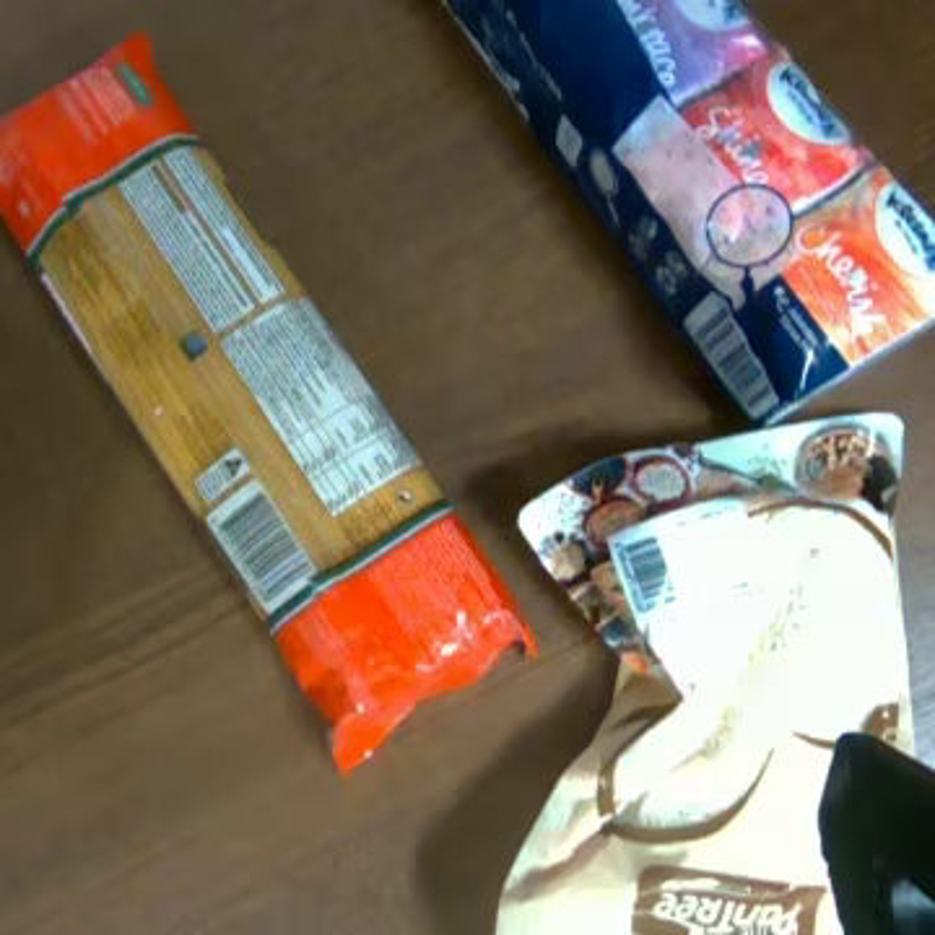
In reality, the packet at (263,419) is 83 millimetres wide.
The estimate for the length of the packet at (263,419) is 282 millimetres.
